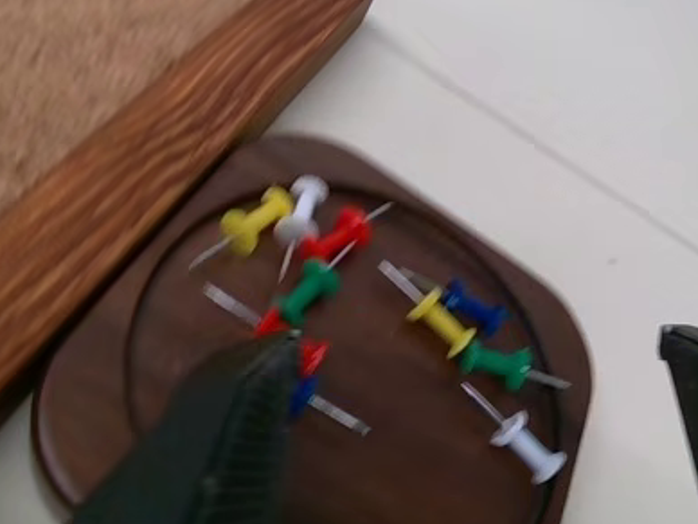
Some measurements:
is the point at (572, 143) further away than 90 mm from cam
Yep.
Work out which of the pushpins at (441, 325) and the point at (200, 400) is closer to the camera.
The point at (200, 400) sits closer.
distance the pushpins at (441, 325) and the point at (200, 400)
Just about 80 mm.
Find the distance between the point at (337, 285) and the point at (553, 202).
Close to 86 mm.
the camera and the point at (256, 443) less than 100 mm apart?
Yep.
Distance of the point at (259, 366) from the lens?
Roughly 85 mm from the viewpoint.
